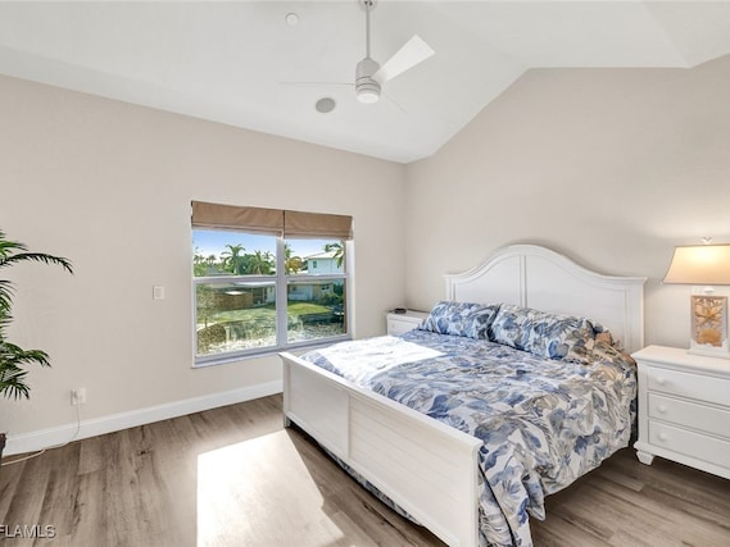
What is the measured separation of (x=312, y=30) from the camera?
2.73m

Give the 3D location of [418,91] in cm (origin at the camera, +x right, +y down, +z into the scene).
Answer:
(49, -163, 349)

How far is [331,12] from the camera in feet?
8.60

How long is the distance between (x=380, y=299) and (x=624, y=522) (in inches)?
124

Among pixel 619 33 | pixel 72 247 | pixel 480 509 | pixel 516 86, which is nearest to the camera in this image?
pixel 480 509

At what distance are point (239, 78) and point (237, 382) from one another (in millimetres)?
2620

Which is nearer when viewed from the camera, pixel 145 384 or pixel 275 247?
pixel 145 384

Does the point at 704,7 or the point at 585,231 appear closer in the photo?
the point at 704,7

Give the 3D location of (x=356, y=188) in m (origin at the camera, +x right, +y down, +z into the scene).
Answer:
(-0.10, -0.97, 4.48)

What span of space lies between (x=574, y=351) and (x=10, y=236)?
155 inches

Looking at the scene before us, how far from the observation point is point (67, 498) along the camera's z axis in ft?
7.46

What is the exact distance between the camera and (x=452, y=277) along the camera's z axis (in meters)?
4.23

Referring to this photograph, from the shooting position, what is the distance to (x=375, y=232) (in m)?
4.68

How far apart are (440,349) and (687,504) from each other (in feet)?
5.39

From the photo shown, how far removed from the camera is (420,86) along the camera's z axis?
3432 millimetres

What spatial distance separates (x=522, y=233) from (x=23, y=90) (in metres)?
4.07

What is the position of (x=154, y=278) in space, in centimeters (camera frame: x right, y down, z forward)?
(-175, 4, 333)

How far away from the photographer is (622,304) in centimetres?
290

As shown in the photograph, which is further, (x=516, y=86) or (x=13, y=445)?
(x=516, y=86)

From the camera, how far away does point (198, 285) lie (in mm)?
3643

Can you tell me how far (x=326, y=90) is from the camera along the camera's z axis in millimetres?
3252

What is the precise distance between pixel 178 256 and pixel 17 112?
1.42 meters

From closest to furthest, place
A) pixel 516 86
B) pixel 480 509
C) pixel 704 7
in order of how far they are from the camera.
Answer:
pixel 480 509, pixel 704 7, pixel 516 86
